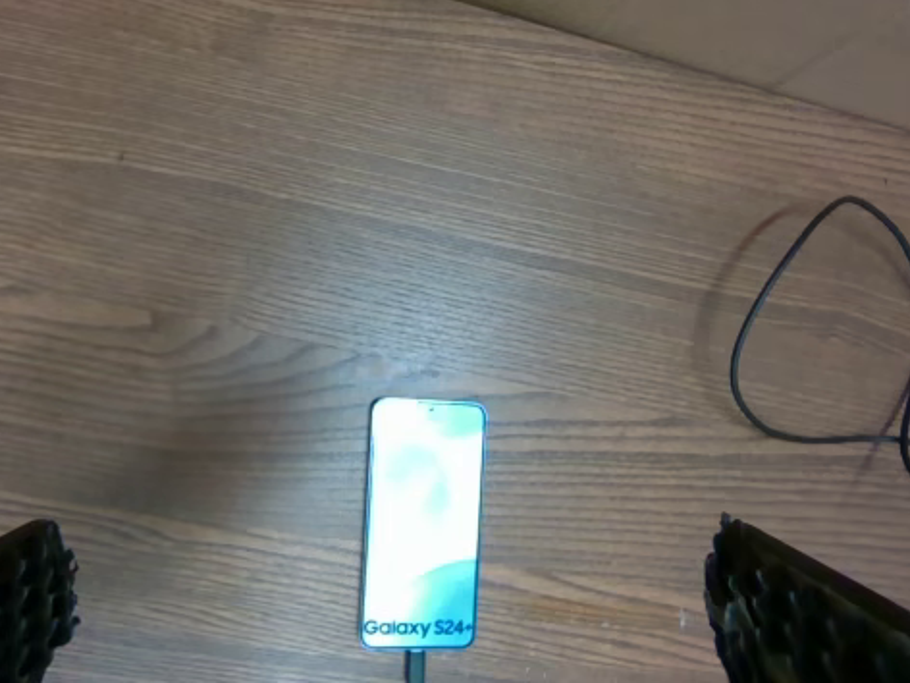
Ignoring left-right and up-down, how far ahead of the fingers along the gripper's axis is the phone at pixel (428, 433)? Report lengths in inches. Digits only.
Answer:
10
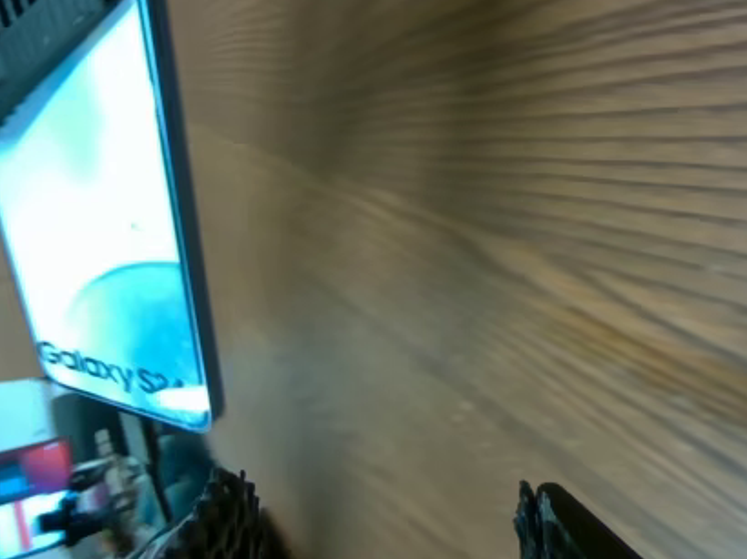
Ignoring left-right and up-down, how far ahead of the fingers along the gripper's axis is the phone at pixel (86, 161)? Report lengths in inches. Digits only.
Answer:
3
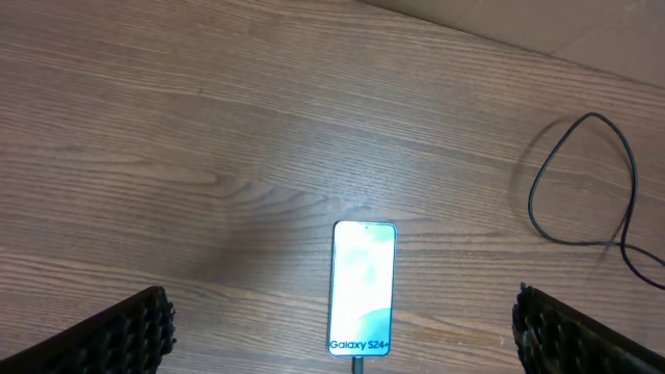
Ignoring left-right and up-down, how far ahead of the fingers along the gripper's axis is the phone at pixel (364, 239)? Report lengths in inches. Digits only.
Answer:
10
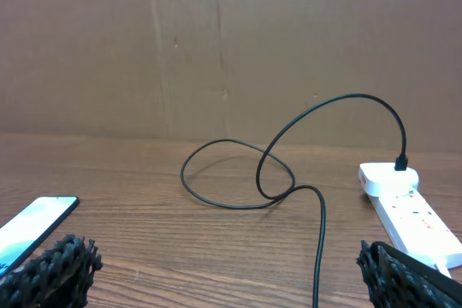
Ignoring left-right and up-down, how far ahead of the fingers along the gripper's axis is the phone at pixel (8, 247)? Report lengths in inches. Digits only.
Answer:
8
